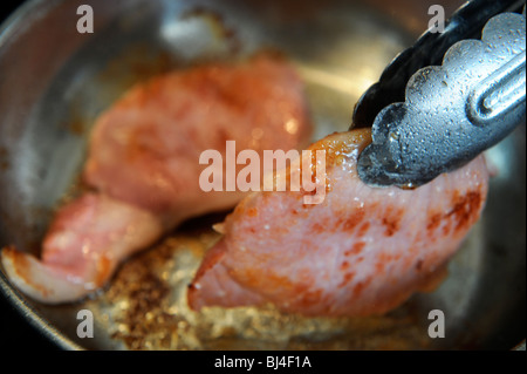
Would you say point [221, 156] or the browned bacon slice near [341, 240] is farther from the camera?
point [221, 156]
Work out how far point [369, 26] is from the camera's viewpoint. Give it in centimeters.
40.7
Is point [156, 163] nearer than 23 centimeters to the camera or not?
no
